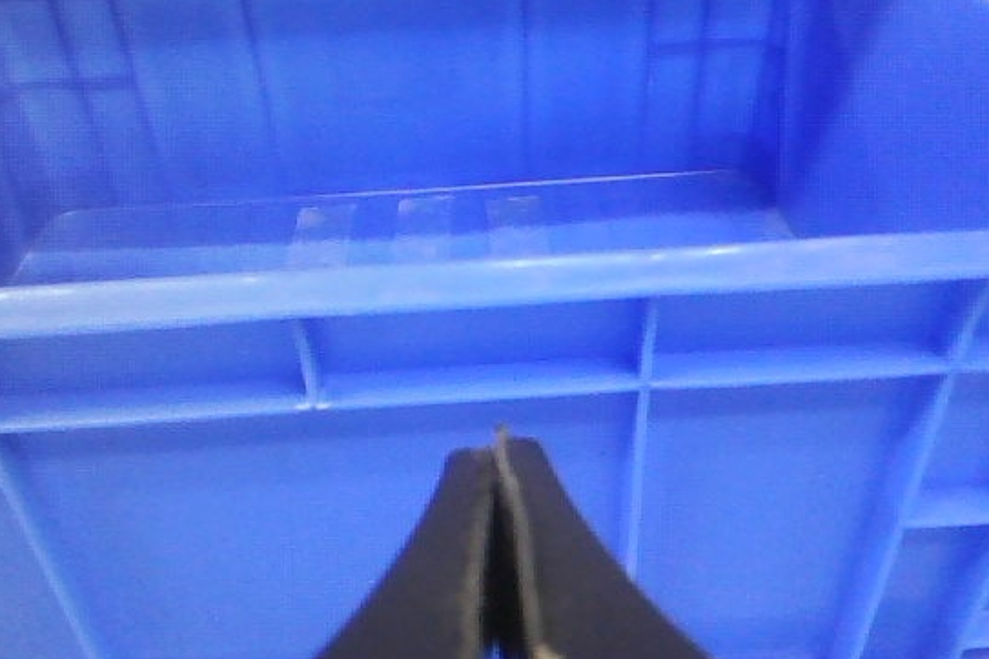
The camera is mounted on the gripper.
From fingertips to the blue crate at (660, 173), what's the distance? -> Around 14.9 inches, I'd say.
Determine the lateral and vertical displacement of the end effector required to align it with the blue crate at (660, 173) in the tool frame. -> Move 3.7 inches to the right and 1.9 inches down.
